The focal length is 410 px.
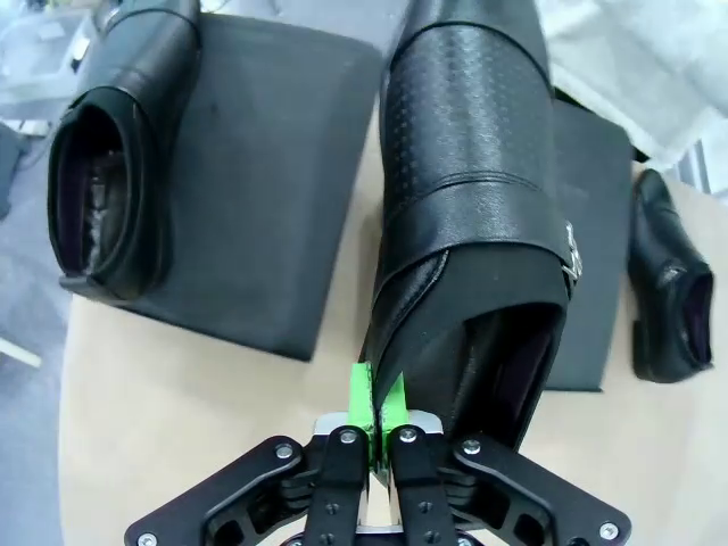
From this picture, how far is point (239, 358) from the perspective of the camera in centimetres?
35.0

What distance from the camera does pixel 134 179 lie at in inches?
8.00

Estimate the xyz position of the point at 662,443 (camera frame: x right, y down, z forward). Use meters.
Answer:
(0.387, 0.216, 0.398)

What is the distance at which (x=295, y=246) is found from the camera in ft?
0.965

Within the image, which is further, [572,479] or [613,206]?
[572,479]

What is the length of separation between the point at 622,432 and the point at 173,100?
55.1cm

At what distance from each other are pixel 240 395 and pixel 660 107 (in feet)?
1.931

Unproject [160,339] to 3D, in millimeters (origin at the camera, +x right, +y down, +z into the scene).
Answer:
(-184, 58, 341)

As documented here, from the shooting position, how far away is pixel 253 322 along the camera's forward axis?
0.295 metres

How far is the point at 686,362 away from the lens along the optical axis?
0.332 meters

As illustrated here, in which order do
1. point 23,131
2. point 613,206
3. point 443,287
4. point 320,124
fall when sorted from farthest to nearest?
point 23,131 → point 613,206 → point 320,124 → point 443,287

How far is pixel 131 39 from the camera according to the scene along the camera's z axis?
0.217 metres

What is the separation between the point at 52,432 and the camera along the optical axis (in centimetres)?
103.5

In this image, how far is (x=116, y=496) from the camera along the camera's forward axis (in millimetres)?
306

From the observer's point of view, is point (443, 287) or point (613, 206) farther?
point (613, 206)

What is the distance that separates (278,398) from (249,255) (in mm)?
136

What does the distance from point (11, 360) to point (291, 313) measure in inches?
56.60

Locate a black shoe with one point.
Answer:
(472, 228)
